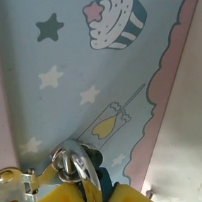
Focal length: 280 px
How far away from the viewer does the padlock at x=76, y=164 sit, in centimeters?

Approx. 8.5 cm.

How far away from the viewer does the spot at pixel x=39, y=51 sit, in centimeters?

Approx. 6.8 cm.

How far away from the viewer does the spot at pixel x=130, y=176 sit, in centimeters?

Approx. 13.0 cm.

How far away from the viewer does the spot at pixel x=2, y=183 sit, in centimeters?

Approx. 8.8 cm.

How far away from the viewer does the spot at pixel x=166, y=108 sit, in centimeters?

Approx. 10.9 cm.

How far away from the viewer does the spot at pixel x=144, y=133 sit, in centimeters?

Approx. 11.2 cm.

